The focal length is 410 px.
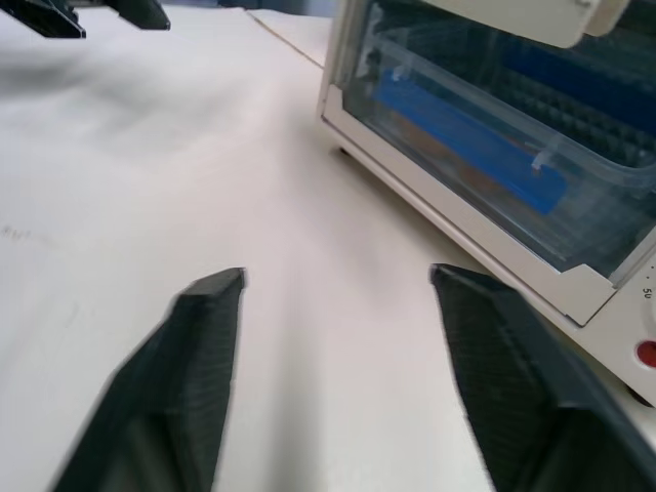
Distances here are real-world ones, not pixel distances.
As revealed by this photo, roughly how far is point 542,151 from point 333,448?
7.40 inches

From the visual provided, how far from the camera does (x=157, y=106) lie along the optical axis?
0.353m

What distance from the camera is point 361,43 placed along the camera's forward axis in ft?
0.983

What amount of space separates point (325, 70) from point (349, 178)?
0.086 meters

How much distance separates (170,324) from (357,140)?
0.258 m

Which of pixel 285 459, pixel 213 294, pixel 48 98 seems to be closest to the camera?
pixel 213 294

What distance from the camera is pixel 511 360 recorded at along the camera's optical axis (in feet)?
0.206

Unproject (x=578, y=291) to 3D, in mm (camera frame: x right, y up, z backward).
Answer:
(132, -24, -207)

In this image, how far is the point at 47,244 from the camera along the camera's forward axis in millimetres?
216

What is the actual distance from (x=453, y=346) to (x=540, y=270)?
0.161 m

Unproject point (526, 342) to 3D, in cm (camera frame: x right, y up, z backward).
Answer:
(3.2, -1.5, -6.3)

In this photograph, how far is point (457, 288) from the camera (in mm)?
86

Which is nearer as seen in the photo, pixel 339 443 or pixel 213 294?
pixel 213 294

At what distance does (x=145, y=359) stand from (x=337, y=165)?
0.961 feet

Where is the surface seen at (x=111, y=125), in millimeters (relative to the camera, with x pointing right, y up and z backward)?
(-167, 94, -316)

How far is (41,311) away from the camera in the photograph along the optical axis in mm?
187

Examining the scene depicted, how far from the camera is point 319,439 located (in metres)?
0.172

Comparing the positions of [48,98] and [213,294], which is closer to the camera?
[213,294]

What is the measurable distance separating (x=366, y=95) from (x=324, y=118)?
4.2 cm

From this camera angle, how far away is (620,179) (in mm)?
193

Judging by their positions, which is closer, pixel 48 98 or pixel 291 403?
pixel 291 403

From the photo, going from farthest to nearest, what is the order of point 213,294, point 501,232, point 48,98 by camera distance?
point 48,98
point 501,232
point 213,294

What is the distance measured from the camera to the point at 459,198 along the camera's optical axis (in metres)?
0.251
